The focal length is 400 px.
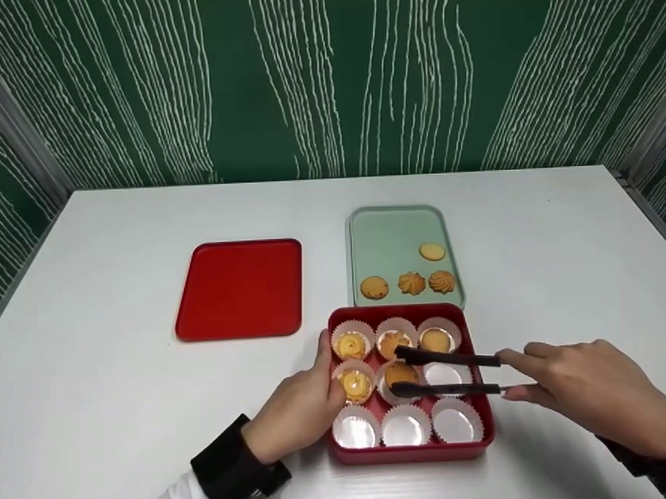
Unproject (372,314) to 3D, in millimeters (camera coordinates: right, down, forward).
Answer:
(55, 90, 547)

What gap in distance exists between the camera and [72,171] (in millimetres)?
823

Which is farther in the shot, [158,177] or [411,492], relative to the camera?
[158,177]

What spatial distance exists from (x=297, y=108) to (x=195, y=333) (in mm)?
424

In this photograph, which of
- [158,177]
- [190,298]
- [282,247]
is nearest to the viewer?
[190,298]

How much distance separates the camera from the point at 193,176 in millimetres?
839

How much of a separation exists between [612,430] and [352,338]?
309 millimetres

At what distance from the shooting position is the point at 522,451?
463mm

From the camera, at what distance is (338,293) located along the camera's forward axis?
62.2 centimetres

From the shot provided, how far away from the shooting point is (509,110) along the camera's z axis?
735mm

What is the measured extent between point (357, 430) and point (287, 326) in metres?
0.181

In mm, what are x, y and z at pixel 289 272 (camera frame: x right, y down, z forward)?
(-71, 37, 650)

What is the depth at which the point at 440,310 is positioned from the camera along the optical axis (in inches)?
21.29

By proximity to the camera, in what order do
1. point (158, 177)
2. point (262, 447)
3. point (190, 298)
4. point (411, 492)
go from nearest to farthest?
point (262, 447)
point (411, 492)
point (190, 298)
point (158, 177)

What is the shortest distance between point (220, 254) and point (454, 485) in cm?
47.5

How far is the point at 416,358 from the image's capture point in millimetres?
499

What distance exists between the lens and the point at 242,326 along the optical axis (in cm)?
58.6

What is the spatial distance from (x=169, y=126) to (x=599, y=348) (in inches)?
29.41

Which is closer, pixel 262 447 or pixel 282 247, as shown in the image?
pixel 262 447

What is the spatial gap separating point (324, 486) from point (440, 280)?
0.331 metres

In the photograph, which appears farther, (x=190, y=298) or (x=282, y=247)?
(x=282, y=247)

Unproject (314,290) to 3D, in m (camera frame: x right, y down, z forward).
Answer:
(-0.028, 0.064, 0.628)

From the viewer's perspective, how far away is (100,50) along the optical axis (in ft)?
2.106
